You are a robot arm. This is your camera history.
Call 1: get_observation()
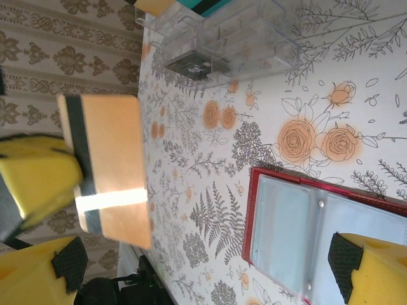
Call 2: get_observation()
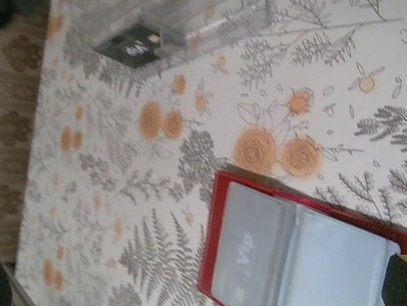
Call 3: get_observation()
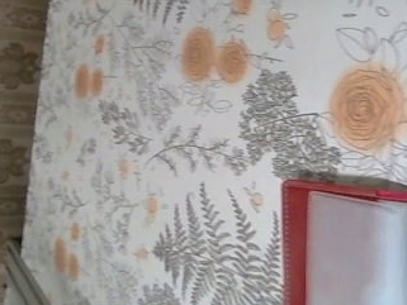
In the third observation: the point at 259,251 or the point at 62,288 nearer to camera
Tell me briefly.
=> That's the point at 259,251.
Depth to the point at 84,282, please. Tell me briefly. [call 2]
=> 49.2cm or so.
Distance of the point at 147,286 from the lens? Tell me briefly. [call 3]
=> The depth is 41.5cm.
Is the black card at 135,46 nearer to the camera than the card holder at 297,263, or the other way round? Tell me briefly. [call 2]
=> The card holder, it seems.
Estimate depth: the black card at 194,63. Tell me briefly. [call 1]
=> About 31.4cm from the camera.
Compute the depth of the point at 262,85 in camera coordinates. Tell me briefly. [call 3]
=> Its depth is about 30.3cm.
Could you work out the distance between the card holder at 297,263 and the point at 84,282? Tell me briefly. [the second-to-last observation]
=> approx 33.0cm
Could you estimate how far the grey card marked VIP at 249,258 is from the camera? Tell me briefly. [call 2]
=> Approximately 28.4cm.
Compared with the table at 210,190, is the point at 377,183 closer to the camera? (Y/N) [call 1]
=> Y
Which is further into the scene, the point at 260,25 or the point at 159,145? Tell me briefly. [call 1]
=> Farther: the point at 159,145
